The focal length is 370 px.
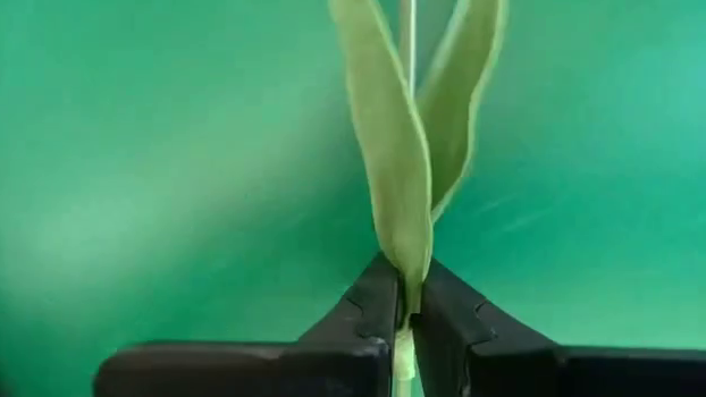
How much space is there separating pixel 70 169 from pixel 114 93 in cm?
3.0

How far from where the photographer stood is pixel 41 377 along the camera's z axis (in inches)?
5.36

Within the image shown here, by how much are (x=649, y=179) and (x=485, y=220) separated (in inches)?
2.01

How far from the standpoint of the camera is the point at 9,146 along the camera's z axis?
0.401ft

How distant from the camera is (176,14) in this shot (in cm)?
11.2

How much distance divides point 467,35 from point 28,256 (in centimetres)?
16.3

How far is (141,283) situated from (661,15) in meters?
0.182

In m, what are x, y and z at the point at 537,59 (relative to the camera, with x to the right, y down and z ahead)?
(0.054, -0.041, 0.107)

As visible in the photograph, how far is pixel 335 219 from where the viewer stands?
119mm

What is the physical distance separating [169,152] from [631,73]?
0.143m

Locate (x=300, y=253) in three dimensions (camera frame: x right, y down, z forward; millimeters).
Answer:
(-18, 18, 122)

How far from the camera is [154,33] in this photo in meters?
0.113

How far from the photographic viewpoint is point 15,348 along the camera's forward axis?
5.31 inches

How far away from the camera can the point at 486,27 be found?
104 mm

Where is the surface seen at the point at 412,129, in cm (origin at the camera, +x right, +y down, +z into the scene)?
(1.7, -2.0, 10.5)

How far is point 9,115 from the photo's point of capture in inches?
4.73

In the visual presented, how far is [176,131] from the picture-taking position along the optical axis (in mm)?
118

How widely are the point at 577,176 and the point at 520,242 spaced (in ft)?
0.086
